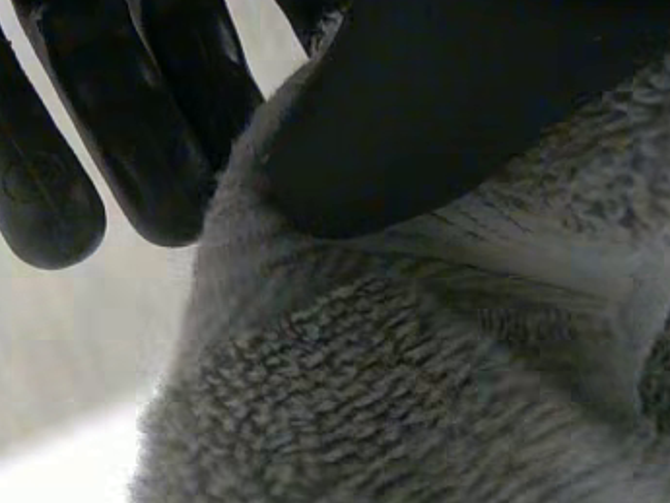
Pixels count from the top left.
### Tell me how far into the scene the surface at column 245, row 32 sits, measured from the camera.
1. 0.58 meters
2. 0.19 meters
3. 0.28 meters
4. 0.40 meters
1

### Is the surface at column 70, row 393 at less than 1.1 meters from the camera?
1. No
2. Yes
2

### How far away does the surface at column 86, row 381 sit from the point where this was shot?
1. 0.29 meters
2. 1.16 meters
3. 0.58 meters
3

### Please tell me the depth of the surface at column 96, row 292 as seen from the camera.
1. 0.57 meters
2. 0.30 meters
1

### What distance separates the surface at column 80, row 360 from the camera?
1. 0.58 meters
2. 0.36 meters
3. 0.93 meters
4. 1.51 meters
1

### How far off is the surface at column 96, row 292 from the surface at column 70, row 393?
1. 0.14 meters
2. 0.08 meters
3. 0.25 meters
2

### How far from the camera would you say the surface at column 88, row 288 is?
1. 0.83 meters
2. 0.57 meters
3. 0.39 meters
2

